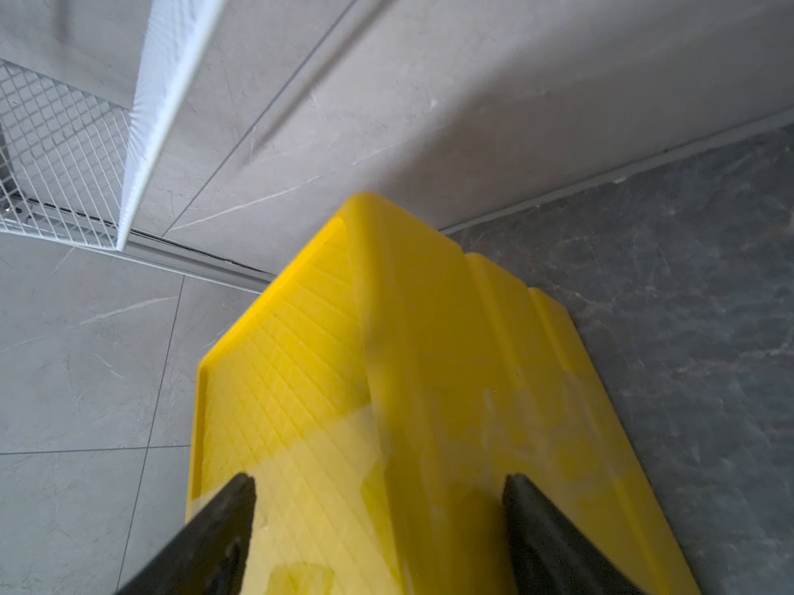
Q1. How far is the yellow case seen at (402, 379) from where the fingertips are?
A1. Roughly 3 centimeters.

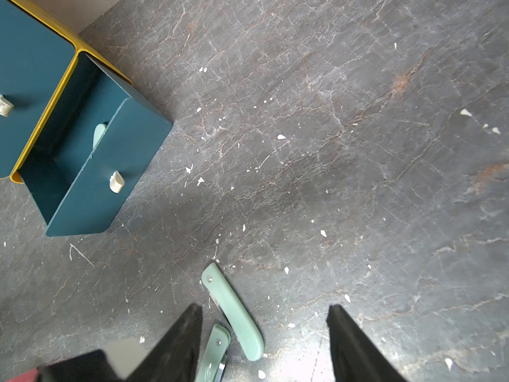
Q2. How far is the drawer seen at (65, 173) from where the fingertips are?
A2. Roughly 42 centimeters.

